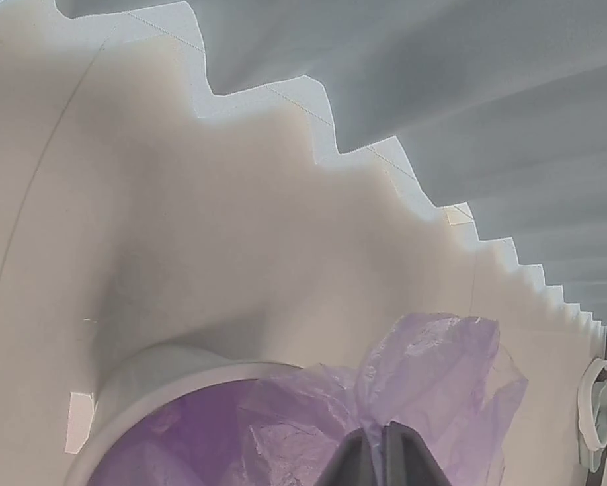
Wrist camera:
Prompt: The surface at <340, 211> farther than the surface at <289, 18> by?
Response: 25.9 centimetres.

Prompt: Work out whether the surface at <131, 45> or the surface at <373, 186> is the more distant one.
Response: The surface at <373, 186>.

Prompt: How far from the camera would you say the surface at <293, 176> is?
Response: 50.4 centimetres.

